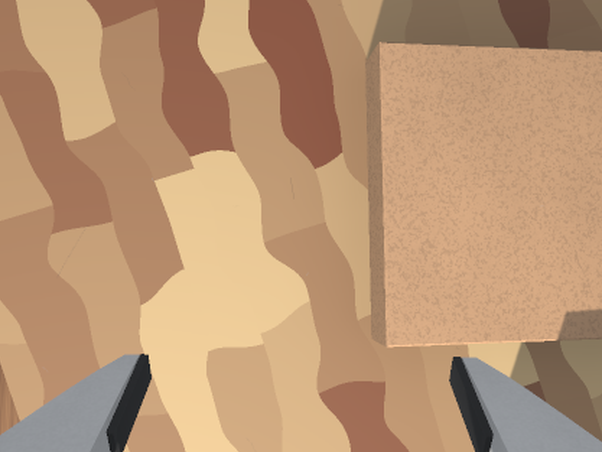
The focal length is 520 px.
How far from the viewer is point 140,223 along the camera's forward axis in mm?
225

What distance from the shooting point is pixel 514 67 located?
8.87 inches

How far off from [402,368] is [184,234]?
0.114 metres

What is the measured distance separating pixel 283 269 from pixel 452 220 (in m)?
0.075

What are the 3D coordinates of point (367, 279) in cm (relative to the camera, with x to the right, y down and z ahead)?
(3.0, 2.4, 23.6)

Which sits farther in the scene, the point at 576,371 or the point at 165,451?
the point at 576,371

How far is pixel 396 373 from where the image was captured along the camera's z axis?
0.235 m

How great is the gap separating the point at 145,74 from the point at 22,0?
0.193ft

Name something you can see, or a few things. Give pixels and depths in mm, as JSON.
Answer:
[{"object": "box", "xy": [516, 195], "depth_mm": 221}]

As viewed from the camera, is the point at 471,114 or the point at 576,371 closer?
the point at 471,114

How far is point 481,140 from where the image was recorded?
0.221m

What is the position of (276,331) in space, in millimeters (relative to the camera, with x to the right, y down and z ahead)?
(-11, 46, 229)

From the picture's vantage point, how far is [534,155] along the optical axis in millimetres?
224

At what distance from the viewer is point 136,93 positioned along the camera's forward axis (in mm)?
229

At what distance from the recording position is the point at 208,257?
228 mm

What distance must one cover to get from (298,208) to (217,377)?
8.2cm

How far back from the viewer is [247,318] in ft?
0.749
